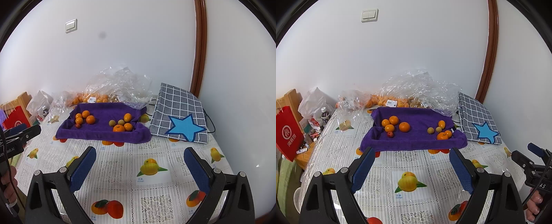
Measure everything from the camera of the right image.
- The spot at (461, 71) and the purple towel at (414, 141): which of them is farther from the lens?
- The spot at (461, 71) is the farther one.
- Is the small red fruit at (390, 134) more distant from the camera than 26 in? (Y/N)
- N
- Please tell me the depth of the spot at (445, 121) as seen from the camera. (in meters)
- About 0.480 m from the camera.
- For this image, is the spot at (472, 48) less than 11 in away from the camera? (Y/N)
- N
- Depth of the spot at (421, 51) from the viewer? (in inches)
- Somewhere near 19.7 in.
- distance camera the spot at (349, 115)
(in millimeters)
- The depth is 413 mm.
